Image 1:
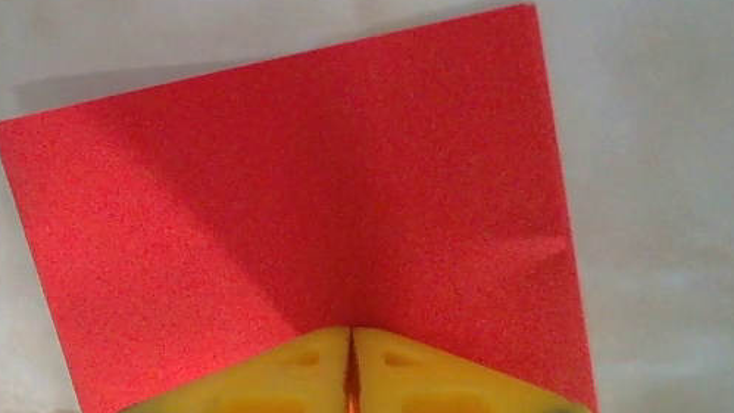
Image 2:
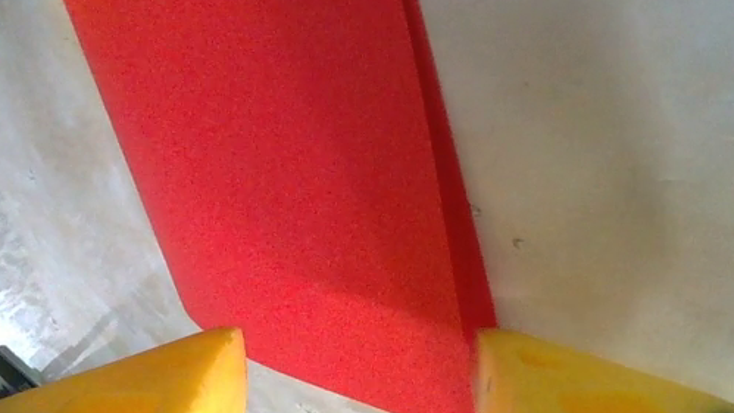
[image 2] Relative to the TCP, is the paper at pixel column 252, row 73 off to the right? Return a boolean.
False
